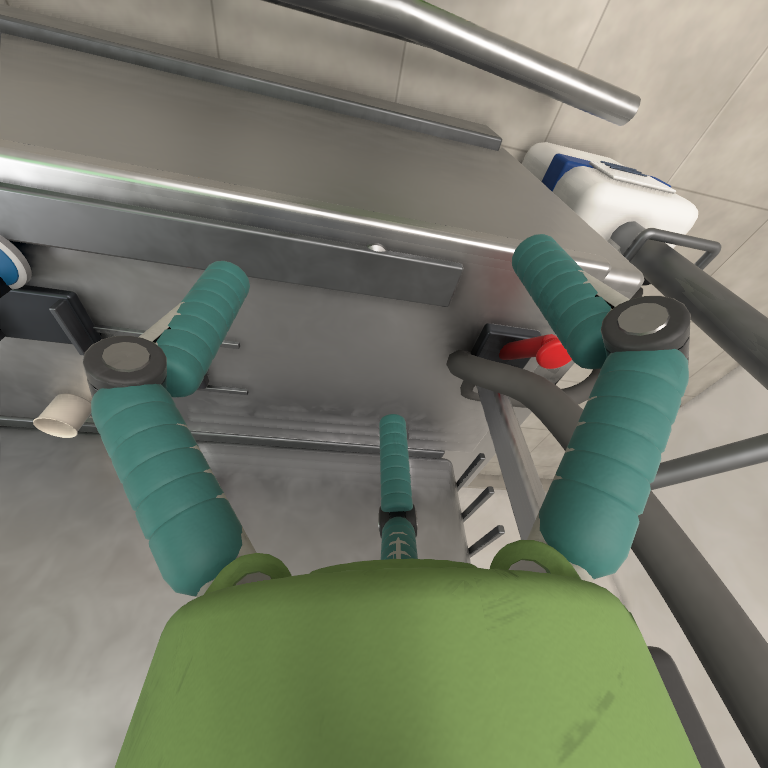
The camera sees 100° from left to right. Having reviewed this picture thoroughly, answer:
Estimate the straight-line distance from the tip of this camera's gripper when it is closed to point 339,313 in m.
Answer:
0.344

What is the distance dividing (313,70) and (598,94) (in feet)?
2.474

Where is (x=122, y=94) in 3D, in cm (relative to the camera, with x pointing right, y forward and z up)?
(-47.1, 58.1, 52.2)

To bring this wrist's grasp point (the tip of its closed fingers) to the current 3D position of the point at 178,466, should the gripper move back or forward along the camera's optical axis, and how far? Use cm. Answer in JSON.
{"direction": "back", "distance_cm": 6.9}

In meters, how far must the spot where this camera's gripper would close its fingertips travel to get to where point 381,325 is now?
0.352

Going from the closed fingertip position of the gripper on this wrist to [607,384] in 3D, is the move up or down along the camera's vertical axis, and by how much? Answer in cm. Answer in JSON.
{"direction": "down", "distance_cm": 2.0}

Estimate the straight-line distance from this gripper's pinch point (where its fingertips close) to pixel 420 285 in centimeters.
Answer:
30.6

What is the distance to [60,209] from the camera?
13.21 inches

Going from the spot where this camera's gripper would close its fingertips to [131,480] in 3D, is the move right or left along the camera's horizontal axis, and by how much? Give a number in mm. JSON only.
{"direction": "left", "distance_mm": 45}

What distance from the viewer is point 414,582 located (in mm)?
35

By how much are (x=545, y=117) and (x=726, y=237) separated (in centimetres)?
96.0

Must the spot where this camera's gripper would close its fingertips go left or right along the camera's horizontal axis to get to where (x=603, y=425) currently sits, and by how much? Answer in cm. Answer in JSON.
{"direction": "right", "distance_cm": 3.9}

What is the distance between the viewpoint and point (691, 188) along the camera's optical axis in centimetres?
116.5

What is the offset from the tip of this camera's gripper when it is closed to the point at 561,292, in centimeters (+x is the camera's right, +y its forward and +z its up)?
(4.4, -4.8, 0.3)

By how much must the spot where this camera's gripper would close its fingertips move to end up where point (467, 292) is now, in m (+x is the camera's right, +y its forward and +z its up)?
(0.113, 0.309, 0.104)

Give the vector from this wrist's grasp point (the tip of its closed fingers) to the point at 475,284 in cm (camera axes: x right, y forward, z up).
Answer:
(12.1, 30.0, 11.2)

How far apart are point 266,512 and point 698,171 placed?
5.666ft

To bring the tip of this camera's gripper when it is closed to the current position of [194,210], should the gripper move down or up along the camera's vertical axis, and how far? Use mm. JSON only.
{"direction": "up", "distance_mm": 170}

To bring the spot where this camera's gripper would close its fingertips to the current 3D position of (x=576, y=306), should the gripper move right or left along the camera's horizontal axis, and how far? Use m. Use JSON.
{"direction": "right", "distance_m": 0.045}

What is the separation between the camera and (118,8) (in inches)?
32.32
